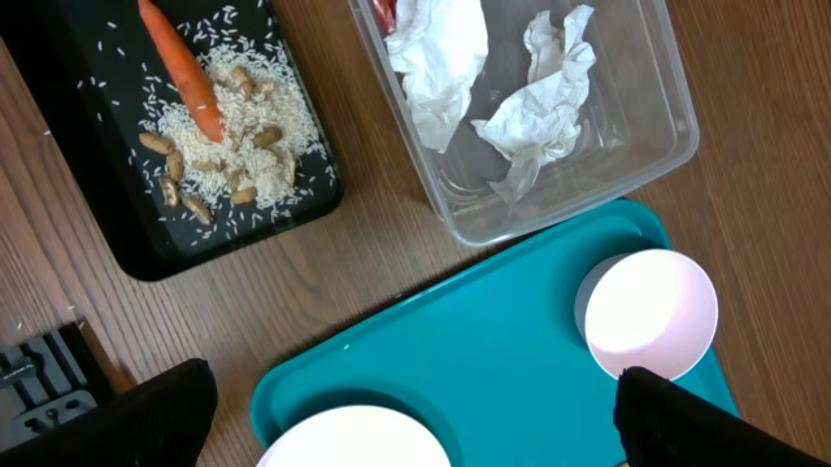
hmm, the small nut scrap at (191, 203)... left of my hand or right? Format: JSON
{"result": "left"}

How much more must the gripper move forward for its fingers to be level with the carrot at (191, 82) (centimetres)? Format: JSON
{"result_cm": 26.8}

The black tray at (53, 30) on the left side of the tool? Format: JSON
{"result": true}

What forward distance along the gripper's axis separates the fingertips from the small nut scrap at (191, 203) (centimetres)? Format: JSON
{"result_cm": 25.5}

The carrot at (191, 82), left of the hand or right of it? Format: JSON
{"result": "left"}

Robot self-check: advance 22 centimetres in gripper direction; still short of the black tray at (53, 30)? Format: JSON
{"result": true}

